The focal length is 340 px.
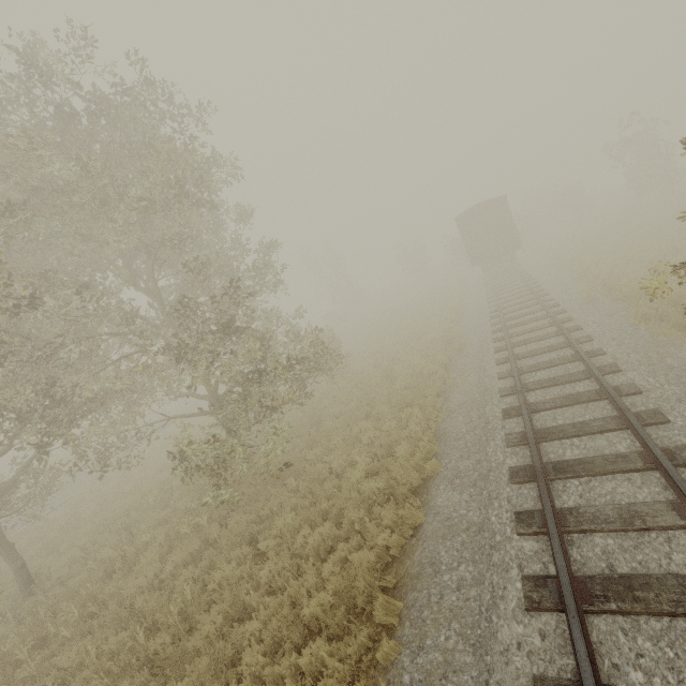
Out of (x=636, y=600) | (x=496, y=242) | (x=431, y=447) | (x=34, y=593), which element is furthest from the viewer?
(x=496, y=242)

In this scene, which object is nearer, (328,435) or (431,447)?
(431,447)

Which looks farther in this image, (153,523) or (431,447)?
(153,523)

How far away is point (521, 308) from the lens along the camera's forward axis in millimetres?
14359

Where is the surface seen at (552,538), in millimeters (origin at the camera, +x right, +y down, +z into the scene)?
(2620, 2446, 4289)

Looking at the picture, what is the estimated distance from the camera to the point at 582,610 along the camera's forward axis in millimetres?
3598

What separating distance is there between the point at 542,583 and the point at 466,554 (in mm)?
1166

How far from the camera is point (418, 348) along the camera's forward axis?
17.2 m

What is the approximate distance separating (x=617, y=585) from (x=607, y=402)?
392 centimetres

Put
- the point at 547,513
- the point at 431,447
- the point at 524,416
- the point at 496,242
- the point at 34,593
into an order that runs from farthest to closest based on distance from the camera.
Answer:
the point at 496,242, the point at 34,593, the point at 431,447, the point at 524,416, the point at 547,513

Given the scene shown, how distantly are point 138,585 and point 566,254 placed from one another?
88.1 feet

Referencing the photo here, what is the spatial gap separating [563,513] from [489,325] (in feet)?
34.2

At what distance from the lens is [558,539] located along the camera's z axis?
13.9 feet

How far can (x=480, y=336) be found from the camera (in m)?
13.7

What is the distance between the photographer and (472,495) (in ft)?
19.8

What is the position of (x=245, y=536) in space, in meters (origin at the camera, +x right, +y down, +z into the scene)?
(-2.33, 4.64, 8.23)

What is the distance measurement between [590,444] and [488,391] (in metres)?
3.29

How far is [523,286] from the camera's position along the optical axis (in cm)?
1772

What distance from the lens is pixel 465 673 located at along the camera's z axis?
12.1 feet

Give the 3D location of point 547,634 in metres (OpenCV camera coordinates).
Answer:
(2.14, 3.05, 3.60)

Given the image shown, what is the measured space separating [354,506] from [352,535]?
1.88 feet

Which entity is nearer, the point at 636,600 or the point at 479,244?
the point at 636,600

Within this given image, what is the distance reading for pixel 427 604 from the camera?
460 cm
